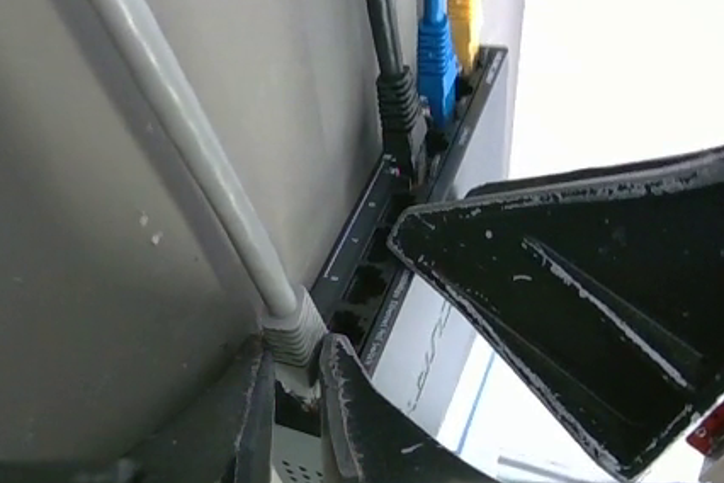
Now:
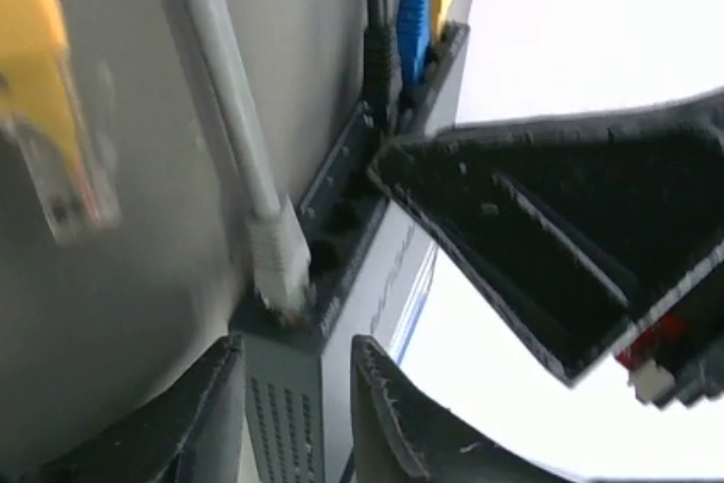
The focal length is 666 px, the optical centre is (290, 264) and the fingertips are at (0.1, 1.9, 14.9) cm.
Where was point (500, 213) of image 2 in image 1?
[534, 284]
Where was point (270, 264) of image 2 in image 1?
[291, 360]
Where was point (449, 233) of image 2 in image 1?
[480, 308]
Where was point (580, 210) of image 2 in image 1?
[625, 277]
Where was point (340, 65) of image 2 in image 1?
[354, 118]
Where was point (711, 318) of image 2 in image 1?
out of view
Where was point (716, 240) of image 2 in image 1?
out of view
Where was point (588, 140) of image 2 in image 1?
[625, 199]
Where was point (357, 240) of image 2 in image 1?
[383, 310]
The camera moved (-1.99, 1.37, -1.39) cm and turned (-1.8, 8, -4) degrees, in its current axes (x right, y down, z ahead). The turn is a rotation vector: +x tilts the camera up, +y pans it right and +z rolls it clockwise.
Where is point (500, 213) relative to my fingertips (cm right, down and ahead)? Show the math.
In image 1: (534, 284)
Lens distortion: small
With the camera's turn undone = (534, 284) rotated by (1.8, -8, 4) degrees = (432, 276)
Shift in x = 432 − 500 = -68 px
Pixels from centre = 432 − 290 = 142 px
Depth = (focal length × move right − pixels from centre × move ahead) / shift = (666 × (-1.99) − 142 × (-1.39)) / (-68) = (-1325.34 − (-197.38)) / (-68) = -1127.96 / (-68) = 16.6 cm
Right of the camera = (x − centre x) × depth / focal length = (500 − 290) × 16.6 / 666 = 5.2 cm
Down from the camera = (y − centre y) × depth / focal length = (213 − 264) × 16.6 / 666 = -1.3 cm
From the fingertips = (right, down, depth) − fingertips = (5.2, -1.3, 16.6) − (0.1, 1.9, 14.9) = (5.1, -3.2, 1.7) cm
Would the fingertips close on that exact spot? no
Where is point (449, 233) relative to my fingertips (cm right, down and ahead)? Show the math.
In image 1: (480, 308)
Lens distortion: small
With the camera's turn undone = (480, 308) rotated by (1.8, -8, 4) degrees = (380, 296)
Shift in x = 380 − 449 = -69 px
Pixels from centre = 380 − 290 = 90 px
Depth = (focal length × move right − pixels from centre × move ahead) / shift = (666 × (-1.99) − 90 × (-1.39)) / (-69) = (-1325.34 − (-125.1)) / (-69) = -1200.24 / (-69) = 17.4 cm
Right of the camera = (x − centre x) × depth / focal length = (449 − 290) × 17.4 / 666 = 4.2 cm
Down from the camera = (y − centre y) × depth / focal length = (233 − 264) × 17.4 / 666 = -0.8 cm
From the fingertips = (right, down, depth) − fingertips = (4.2, -0.8, 17.4) − (0.1, 1.9, 14.9) = (4.1, -2.7, 2.5) cm
Would the fingertips close on that exact spot? no
